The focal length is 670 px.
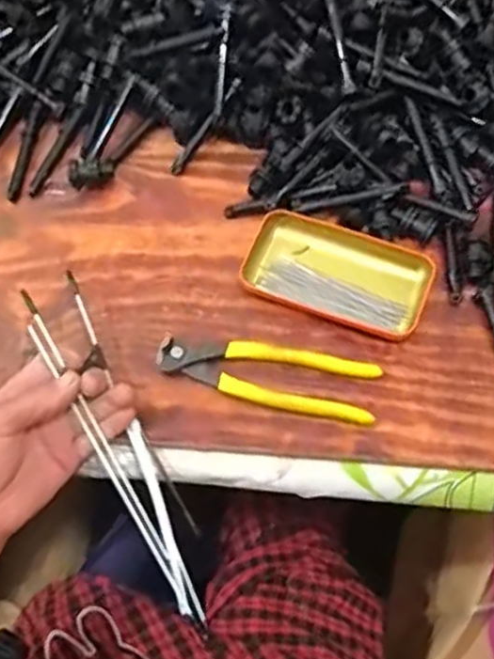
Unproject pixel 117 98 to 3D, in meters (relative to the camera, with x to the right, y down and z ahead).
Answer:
(-0.116, -0.207, 0.624)

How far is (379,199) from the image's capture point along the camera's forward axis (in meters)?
0.55

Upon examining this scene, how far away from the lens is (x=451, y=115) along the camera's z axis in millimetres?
585

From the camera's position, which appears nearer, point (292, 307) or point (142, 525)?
point (142, 525)

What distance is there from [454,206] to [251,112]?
19.2 cm

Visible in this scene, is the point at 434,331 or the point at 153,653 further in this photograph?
the point at 153,653

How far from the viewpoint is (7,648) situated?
0.44 meters

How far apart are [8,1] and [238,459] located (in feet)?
1.56

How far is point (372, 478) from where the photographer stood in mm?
495

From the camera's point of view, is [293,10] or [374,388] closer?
[374,388]

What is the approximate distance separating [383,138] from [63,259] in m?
0.29

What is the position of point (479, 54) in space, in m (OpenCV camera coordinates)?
(0.201, -0.237, 0.588)

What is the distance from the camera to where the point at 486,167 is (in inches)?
22.78

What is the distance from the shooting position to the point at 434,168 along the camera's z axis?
57.3 cm

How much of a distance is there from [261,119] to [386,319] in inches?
8.21

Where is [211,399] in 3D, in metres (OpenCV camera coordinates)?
(-0.027, 0.053, 0.511)

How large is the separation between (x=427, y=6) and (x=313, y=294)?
299mm

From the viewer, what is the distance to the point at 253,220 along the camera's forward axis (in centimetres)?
57.8

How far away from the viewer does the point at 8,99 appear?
631mm

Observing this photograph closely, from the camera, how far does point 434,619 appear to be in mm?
808

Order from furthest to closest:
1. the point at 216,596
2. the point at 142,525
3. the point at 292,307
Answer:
the point at 216,596
the point at 292,307
the point at 142,525

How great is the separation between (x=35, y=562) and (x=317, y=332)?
721mm

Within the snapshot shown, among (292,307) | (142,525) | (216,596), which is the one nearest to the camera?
(142,525)
